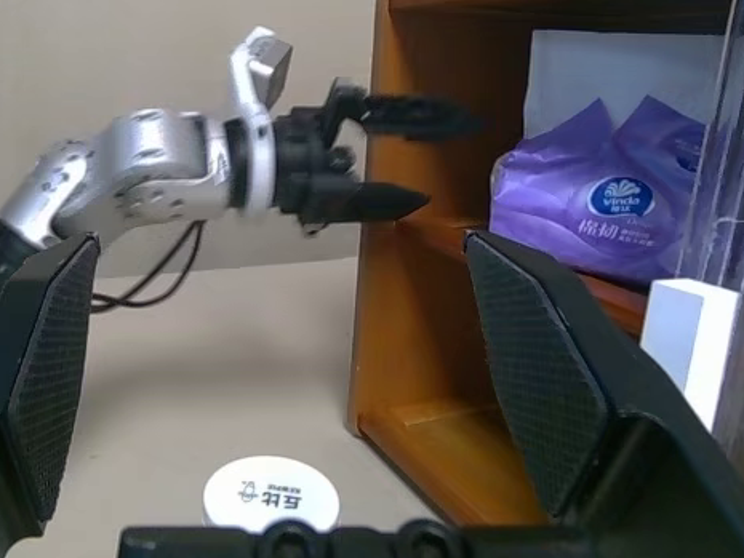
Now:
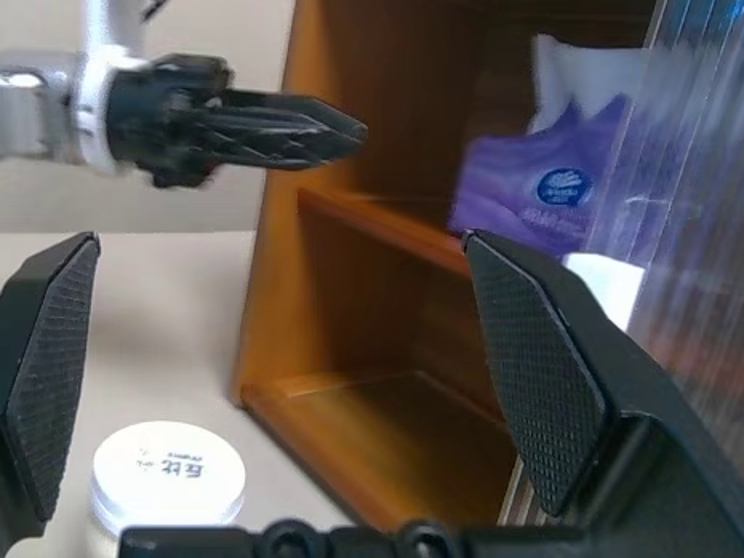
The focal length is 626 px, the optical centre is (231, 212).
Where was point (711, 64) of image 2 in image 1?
out of view
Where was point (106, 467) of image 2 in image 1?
[213, 500]
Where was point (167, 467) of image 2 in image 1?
[266, 499]
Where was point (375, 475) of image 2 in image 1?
[491, 504]
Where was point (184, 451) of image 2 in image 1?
[284, 483]
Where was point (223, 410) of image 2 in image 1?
[340, 439]
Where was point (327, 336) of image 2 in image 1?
[442, 363]
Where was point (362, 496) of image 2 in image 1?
[477, 526]
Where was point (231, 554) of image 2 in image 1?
on the gripper
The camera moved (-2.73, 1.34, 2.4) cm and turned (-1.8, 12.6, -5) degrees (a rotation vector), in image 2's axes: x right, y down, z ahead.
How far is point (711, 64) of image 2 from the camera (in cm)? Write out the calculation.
Match in image 1: out of view, so can't triangulate
Estimated depth: about 21.0 cm
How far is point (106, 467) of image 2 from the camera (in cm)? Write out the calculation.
Match in image 1: (213, 500)
Lens distortion: small
Without the rotation = (213, 500) rotated by (1.8, -12.6, 5) degrees = (48, 477)
Disparity in x = 48 - 106 = -58 px
Pixels from centre = 48 - 231 = -183 px
Depth = (focal length * move right - pixels from centre * move ahead) / disparity = (626 * (-2.73) - (-183) * 2.4) / (-58) = (-1708.98 - (-439.2)) / (-58) = -1269.78 / (-58) = 21.9 cm
